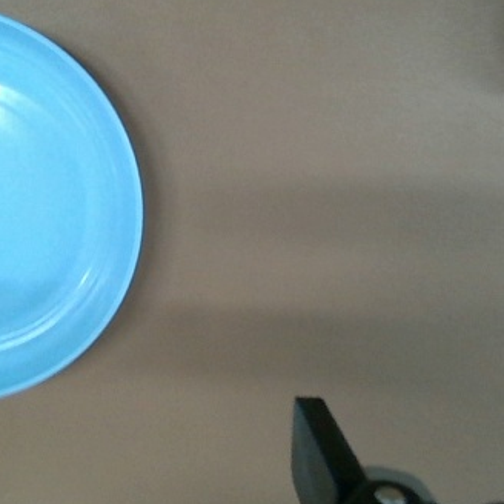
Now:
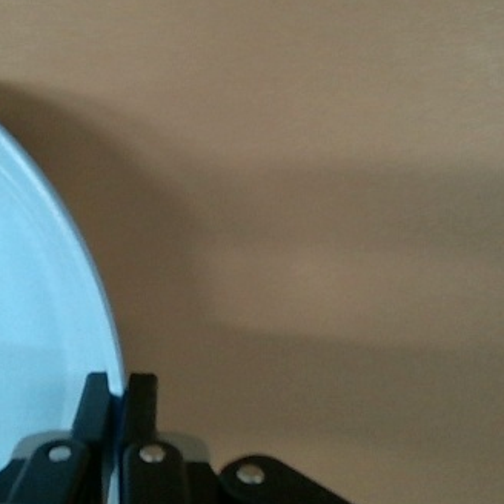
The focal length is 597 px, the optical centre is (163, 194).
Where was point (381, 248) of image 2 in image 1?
[218, 173]
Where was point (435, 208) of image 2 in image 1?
[254, 144]
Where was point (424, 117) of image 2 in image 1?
[245, 81]
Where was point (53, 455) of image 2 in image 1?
on the gripper
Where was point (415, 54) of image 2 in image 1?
[237, 37]
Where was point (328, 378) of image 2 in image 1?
[184, 268]
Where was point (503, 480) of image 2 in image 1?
[308, 338]
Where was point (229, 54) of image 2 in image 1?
[109, 36]
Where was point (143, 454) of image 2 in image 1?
on the gripper
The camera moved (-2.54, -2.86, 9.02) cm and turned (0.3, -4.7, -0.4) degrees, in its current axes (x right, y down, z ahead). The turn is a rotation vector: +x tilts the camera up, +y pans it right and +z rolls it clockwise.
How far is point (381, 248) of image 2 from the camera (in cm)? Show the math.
Same point in image 1: (218, 173)
Lens distortion: small
Without the rotation = (218, 173) rotated by (-0.3, 4.7, 0.4) degrees = (268, 176)
Parallax in x = 268 - 381 = -113 px
Pixels from centre = 268 - 163 = 105 px
Depth = (focal length · move right - pixels from centre · move ahead) / parallax = (597 · (-2.54) - 105 · 9.02) / (-113) = (-1516.38 - 947.1) / (-113) = -2463.48 / (-113) = 21.8 cm
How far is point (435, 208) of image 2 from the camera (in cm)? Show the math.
Same point in image 1: (254, 144)
Lens distortion: small
Without the rotation = (254, 144) rotated by (-0.3, 4.7, 0.4) degrees = (305, 147)
Parallax in x = 305 - 435 = -130 px
Pixels from centre = 305 - 163 = 142 px
Depth = (focal length · move right - pixels from centre · move ahead) / parallax = (597 · (-2.54) - 142 · 9.02) / (-130) = (-1516.38 - 1280.84) / (-130) = -2797.22 / (-130) = 21.5 cm
